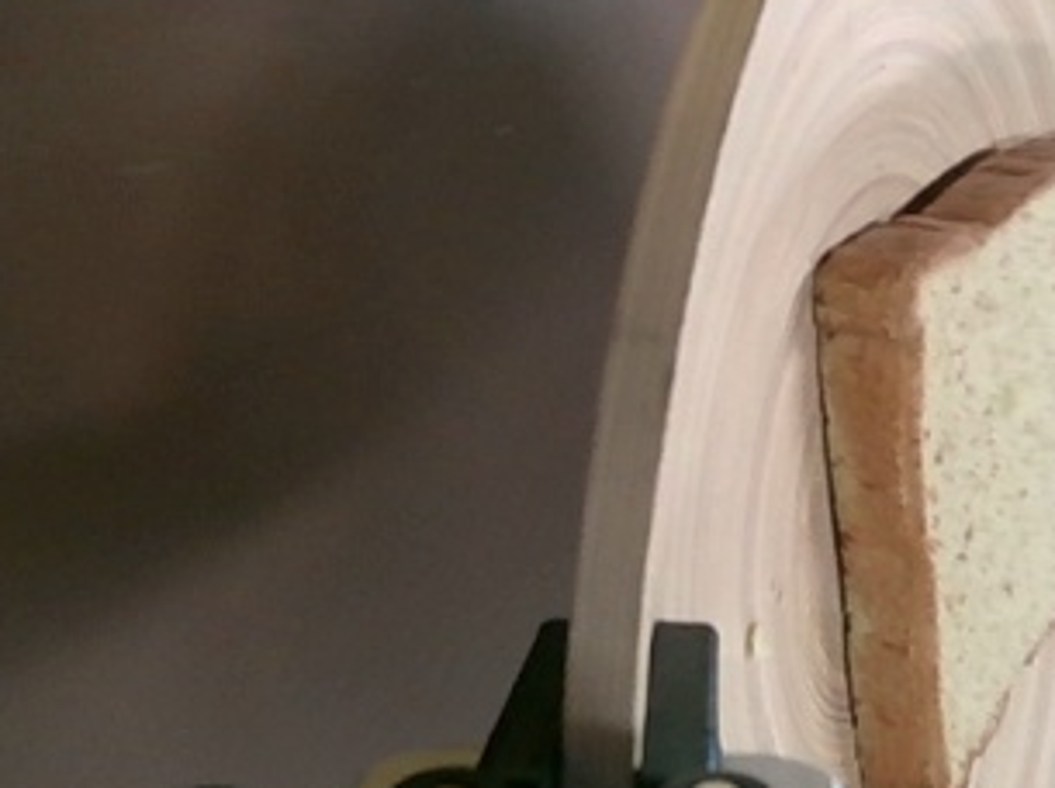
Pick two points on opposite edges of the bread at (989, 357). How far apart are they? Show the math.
True size ≈ 10.6 cm
Edges: (977, 154), (1011, 696)
Size in the image = sqrt((1011 - 977)^2 + (696 - 154)^2) = 543 px
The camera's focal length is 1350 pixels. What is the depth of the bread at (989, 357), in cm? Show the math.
Distance = focal length * true size / size in the image = 1350 * 10.6 / 543 = 26.4 cm
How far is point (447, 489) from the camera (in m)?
0.298
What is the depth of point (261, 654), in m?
0.253
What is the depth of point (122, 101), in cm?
21.9
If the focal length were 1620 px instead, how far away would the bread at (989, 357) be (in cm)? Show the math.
Distance = focal length * true size / size in the image = 1620 * 10.6 / 543 = 31.6 cm
